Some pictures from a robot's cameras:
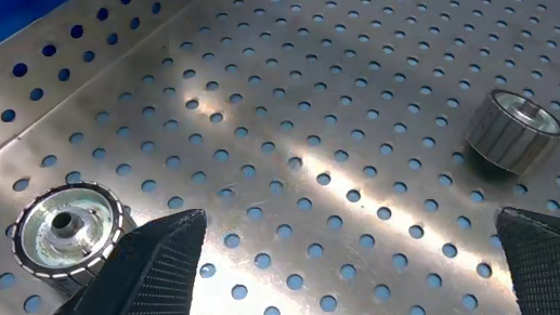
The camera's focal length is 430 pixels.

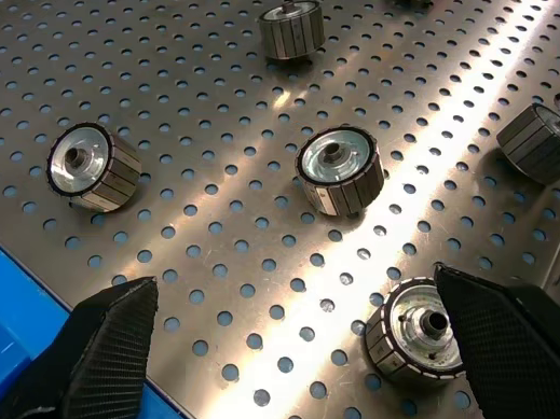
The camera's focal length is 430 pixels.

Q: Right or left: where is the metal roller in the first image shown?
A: right
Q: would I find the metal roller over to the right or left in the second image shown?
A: left
